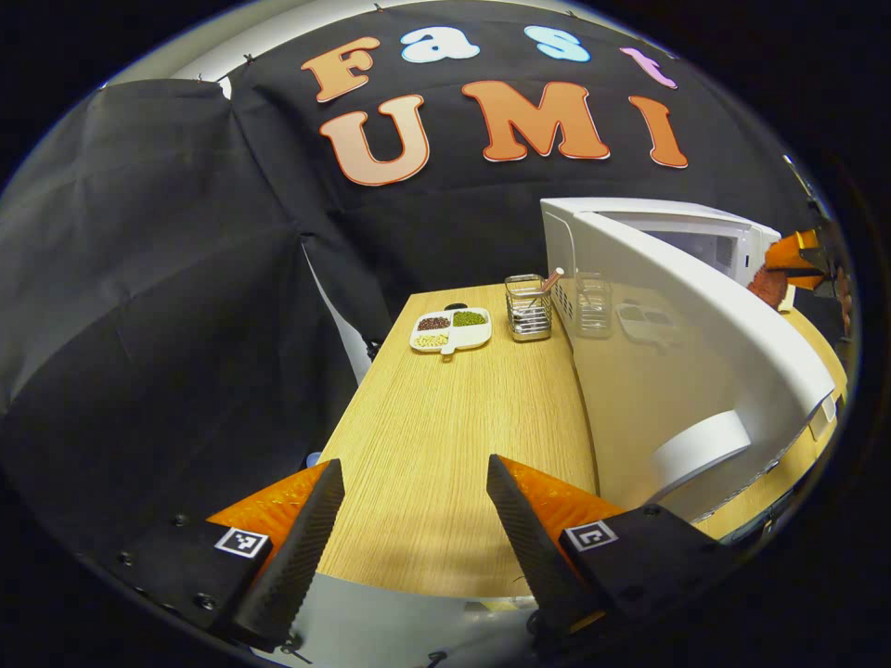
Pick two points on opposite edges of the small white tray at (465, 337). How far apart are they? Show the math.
Real size ≈ 17.1 cm
Edges: (410, 337), (491, 326)
Size in pixels = sqrt((491 - 410)^2 + (337 - 326)^2) = 82 px
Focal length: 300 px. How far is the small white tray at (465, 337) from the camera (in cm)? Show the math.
Depth = focal length * real size / size in pixels = 300 * 17.1 / 82 = 62.6 cm
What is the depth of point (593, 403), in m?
0.31
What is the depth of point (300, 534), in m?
0.07
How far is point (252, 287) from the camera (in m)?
0.71
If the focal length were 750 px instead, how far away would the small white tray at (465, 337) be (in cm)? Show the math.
Depth = focal length * real size / size in pixels = 750 * 17.1 / 82 = 156.4 cm
